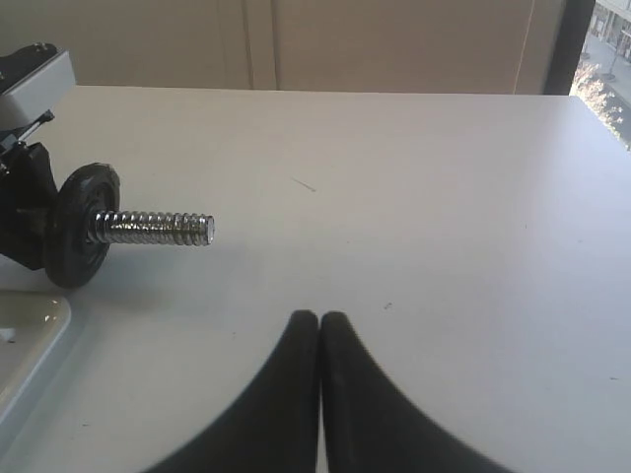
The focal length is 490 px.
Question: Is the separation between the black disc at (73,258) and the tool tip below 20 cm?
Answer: No

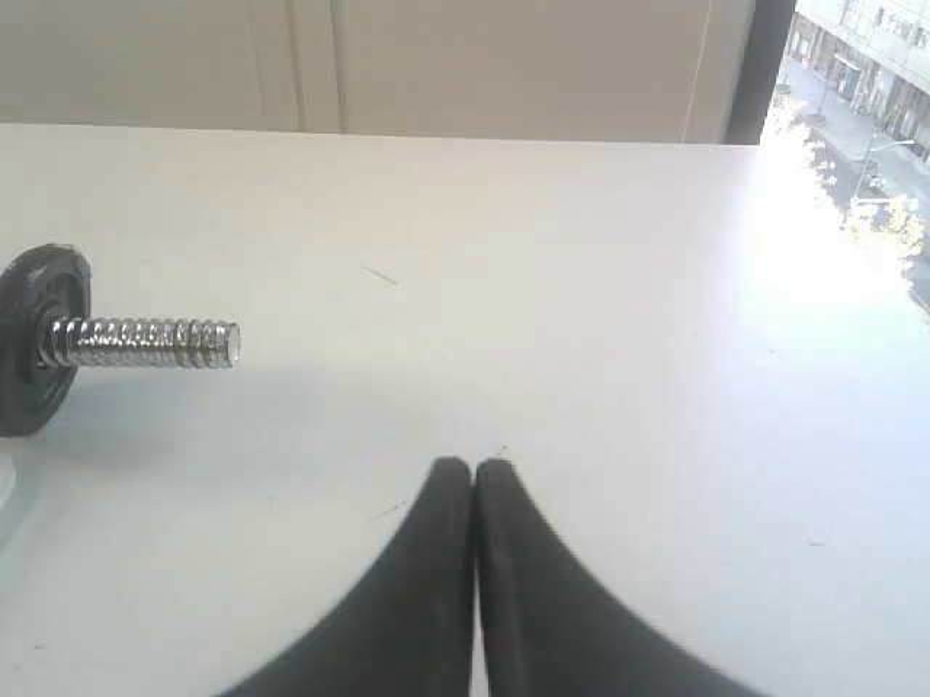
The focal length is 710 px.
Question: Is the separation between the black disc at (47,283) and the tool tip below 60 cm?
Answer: Yes

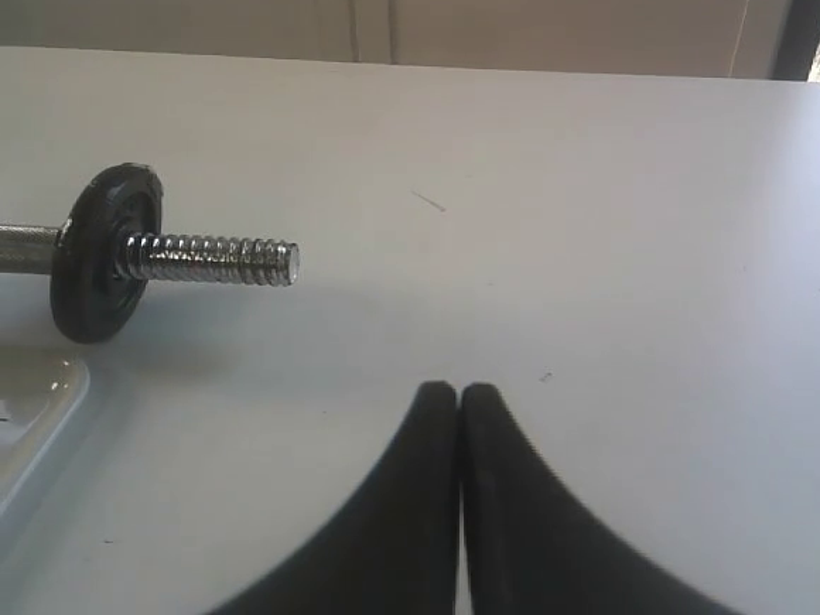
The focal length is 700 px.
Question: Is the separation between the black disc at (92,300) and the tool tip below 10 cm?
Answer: No

